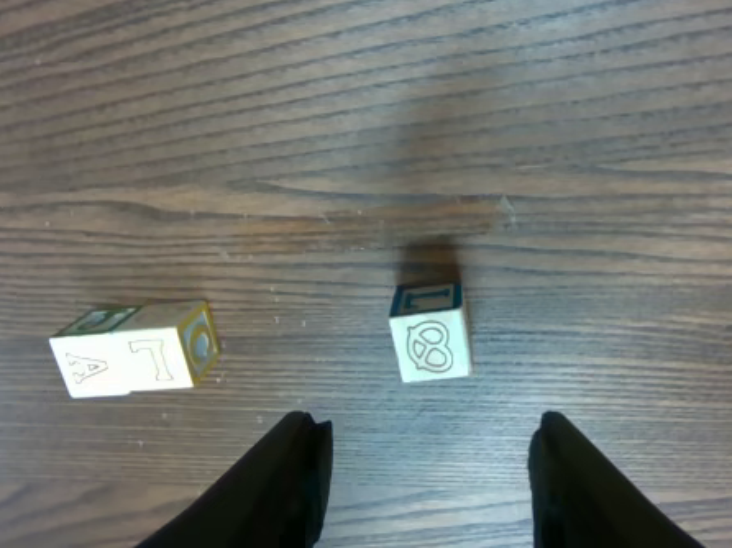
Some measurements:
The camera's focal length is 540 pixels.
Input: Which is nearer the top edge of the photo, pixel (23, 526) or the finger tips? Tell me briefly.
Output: The finger tips are closer to the top edge than pixel (23, 526).
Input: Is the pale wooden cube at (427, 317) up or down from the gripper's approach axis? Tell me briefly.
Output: Go down.
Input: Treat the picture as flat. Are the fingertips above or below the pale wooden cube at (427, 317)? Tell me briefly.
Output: In the picture, the fingertips are below the pale wooden cube at (427, 317).
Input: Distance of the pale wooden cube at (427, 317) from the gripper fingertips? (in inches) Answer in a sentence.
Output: The straight-line distance between the gripper tips and the pale wooden cube at (427, 317) is 4.5 inches.
